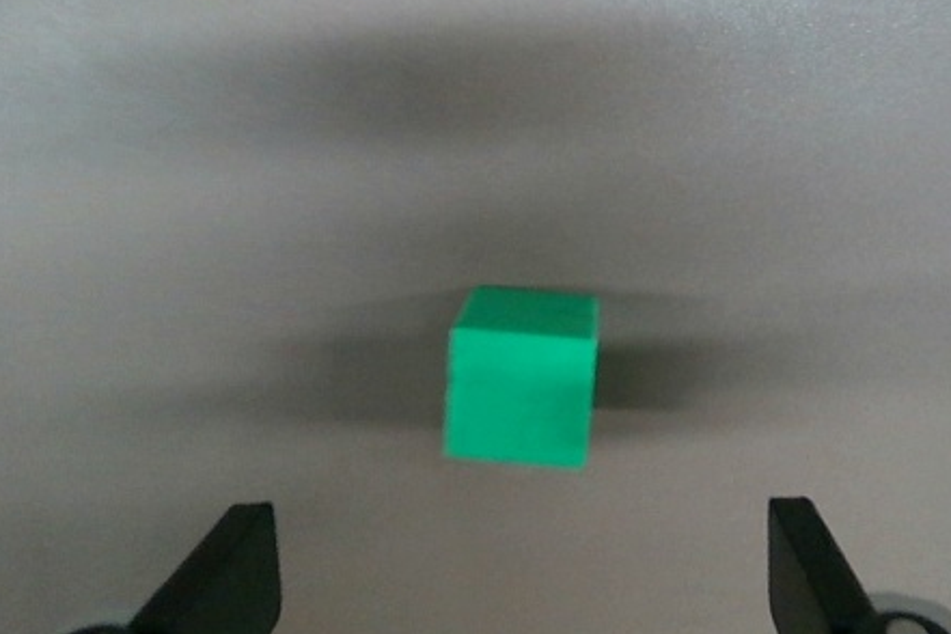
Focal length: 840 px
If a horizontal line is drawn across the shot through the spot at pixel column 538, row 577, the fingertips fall above it.
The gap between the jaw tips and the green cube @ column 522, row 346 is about 51 mm.
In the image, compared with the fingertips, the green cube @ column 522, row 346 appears higher.
